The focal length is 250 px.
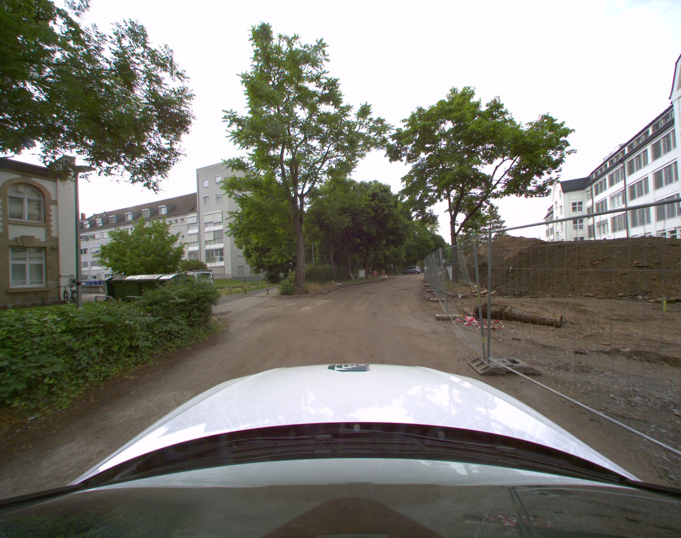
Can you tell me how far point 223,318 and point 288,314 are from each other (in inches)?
84.6

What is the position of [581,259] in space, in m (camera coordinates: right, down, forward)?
(10.16, -0.35, 10.95)

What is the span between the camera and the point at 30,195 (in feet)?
47.5

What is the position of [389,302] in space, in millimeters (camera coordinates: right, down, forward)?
(1883, 1471, 10755)

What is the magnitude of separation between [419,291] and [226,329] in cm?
1058

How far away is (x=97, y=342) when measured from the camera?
11.7 ft

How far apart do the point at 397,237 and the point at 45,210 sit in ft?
87.1

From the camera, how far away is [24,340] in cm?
277

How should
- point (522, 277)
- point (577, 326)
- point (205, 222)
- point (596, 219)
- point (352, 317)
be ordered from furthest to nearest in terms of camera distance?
point (596, 219) → point (205, 222) → point (522, 277) → point (352, 317) → point (577, 326)

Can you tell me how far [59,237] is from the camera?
15062 mm

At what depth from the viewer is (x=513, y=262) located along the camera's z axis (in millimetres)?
15147

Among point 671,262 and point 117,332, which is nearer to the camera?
point 117,332

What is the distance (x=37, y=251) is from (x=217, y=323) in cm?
1626

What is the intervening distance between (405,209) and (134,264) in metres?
30.0

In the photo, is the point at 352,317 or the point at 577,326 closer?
the point at 577,326

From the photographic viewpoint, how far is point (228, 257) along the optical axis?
42466 millimetres

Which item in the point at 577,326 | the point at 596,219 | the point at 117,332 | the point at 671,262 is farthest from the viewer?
the point at 596,219

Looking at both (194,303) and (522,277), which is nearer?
(194,303)

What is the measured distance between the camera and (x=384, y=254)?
1774 inches

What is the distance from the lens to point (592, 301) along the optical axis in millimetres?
8430

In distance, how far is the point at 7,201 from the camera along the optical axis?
13546 millimetres

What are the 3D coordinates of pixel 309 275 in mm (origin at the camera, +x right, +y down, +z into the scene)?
(-2480, 539, 17411)

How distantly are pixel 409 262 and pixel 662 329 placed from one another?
57.6 meters
